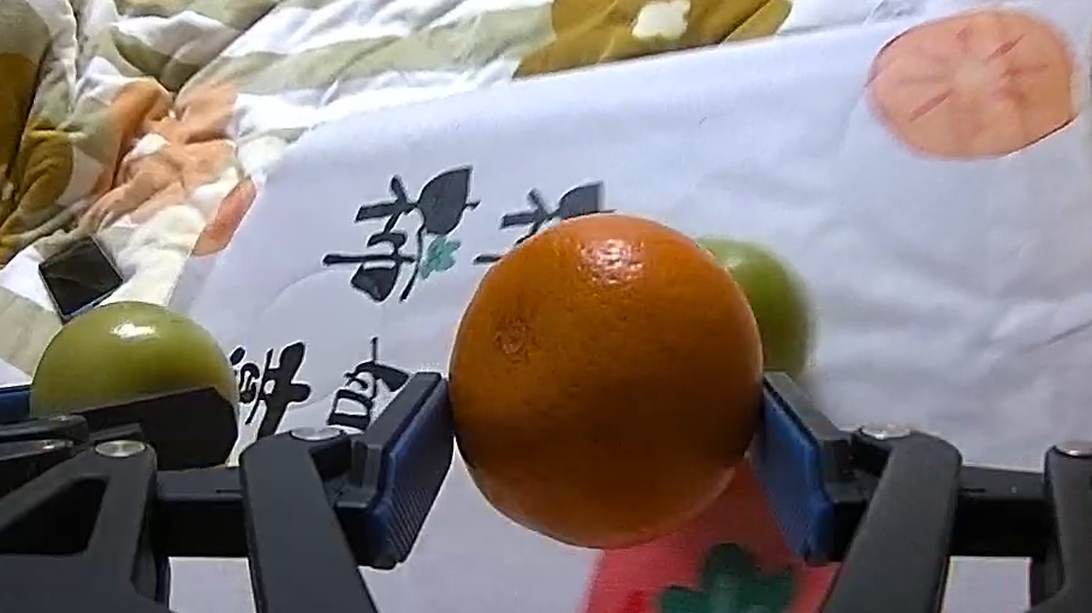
Let's figure out how wide the large orange at [604, 375] is.
=> 46 millimetres
